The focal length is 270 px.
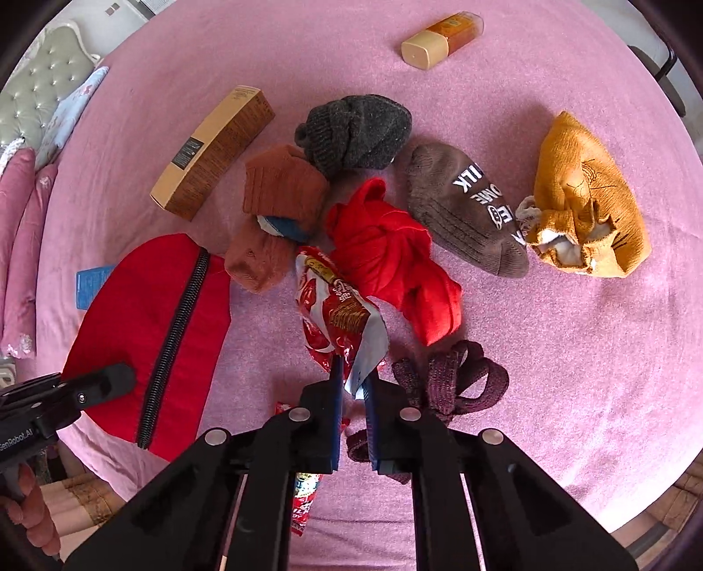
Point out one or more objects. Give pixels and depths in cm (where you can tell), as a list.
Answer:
- bedspread (571, 374): 12.9 cm
- orange bottle (439, 39)

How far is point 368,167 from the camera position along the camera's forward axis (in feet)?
0.515

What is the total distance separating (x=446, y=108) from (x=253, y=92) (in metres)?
0.155

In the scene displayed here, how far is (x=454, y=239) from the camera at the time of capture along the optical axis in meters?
0.141

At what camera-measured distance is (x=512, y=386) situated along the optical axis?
139mm

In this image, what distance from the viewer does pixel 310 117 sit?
0.140m

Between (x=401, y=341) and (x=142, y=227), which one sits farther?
(x=142, y=227)

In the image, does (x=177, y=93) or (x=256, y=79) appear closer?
(x=256, y=79)

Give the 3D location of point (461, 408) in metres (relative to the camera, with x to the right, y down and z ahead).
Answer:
(0.060, 0.062, 0.128)

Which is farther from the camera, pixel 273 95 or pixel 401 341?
pixel 273 95

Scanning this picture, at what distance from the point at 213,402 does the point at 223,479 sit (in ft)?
0.510

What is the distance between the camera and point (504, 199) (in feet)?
0.470

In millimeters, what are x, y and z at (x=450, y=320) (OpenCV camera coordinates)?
(45, 12, 116)

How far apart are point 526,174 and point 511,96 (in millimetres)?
85

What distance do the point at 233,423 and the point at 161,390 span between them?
0.076 metres

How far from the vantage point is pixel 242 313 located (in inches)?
7.27

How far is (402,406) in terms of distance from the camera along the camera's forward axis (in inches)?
3.34

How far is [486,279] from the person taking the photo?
5.95 inches
